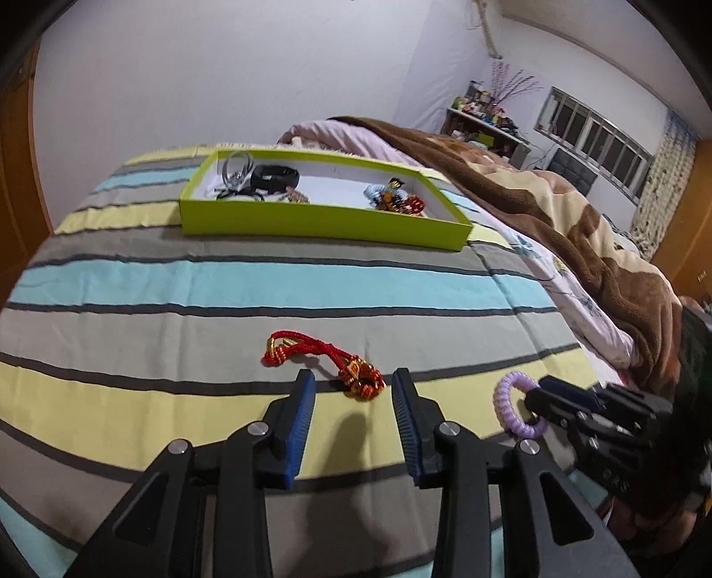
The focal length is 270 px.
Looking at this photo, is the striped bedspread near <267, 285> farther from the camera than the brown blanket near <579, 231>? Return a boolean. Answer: False
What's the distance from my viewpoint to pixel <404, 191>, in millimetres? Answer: 358 millimetres.
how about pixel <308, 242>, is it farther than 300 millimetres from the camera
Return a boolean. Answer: False
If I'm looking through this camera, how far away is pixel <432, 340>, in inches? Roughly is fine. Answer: 7 inches.
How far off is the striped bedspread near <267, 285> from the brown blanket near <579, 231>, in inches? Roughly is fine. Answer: 35 inches.
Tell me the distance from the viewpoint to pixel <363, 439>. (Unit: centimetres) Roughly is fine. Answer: 13 centimetres.
